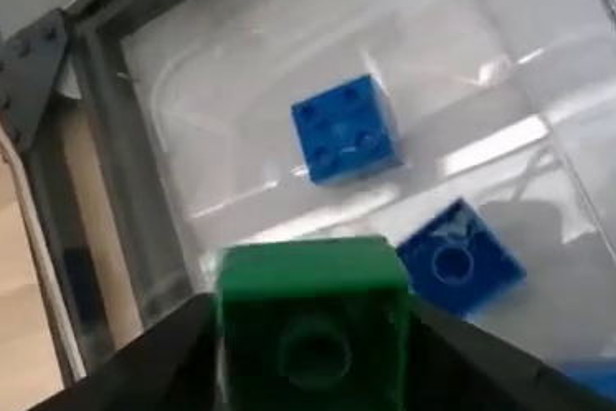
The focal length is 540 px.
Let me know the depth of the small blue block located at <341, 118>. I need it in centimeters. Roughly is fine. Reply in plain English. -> The small blue block located at <341, 118> appears at a camera distance of 20 cm.
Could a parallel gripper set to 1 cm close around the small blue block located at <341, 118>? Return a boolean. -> False
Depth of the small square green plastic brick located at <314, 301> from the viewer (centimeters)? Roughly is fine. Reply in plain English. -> From the lens, the small square green plastic brick located at <314, 301> is about 9 cm away.
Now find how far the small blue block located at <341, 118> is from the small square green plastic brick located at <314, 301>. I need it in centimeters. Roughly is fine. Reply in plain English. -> The distance of the small square green plastic brick located at <314, 301> from the small blue block located at <341, 118> is about 12 cm.
